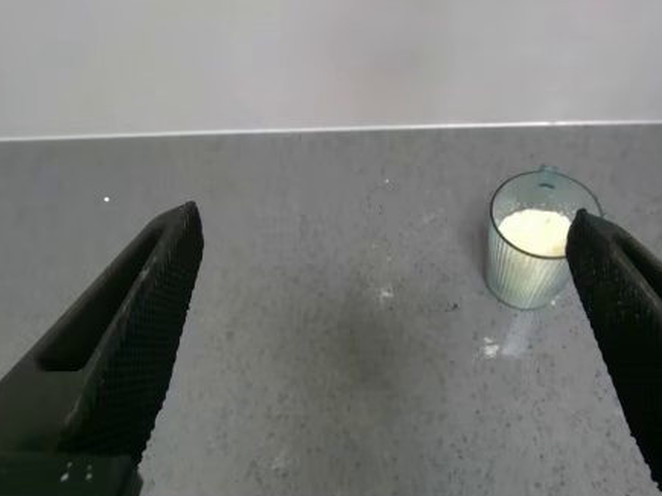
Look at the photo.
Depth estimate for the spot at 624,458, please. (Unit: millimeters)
377 mm
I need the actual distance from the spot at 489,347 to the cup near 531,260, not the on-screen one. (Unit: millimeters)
102 mm
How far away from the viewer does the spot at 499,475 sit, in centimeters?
38.5 cm
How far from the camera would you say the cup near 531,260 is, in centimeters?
37.9 cm
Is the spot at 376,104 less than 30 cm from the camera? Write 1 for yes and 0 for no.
0
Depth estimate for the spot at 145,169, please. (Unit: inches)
25.1 in
